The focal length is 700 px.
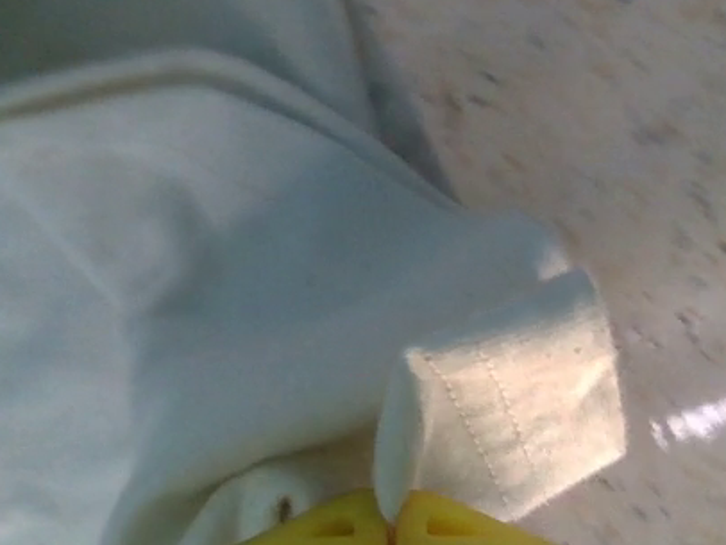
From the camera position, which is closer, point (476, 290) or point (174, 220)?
point (476, 290)

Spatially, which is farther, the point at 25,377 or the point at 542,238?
the point at 25,377

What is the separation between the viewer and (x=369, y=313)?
110 millimetres

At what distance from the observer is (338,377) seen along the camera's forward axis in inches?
4.15

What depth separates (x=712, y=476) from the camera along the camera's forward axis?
0.124 metres

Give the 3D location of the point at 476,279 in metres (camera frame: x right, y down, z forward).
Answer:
(0.017, 0.001, 0.105)

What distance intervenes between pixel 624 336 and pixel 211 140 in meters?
0.078

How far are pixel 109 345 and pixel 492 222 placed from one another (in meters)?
0.077

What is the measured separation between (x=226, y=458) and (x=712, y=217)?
88 millimetres

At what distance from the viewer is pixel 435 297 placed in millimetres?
106

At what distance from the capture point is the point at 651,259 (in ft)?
0.383

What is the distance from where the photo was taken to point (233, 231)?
12.3 cm

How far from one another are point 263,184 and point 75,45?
40mm

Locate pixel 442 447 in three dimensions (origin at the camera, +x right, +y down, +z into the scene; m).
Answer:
(0.010, 0.023, 0.090)

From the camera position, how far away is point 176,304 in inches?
5.06

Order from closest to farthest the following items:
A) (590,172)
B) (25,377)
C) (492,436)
(492,436), (590,172), (25,377)

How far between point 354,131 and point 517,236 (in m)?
0.031

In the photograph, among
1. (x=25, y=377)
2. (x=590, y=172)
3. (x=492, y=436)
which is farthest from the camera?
(x=25, y=377)

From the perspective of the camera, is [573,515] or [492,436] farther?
[573,515]

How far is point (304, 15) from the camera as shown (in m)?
0.113

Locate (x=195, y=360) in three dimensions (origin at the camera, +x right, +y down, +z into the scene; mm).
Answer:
(-29, 15, 124)

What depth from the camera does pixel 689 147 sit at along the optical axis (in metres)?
0.111
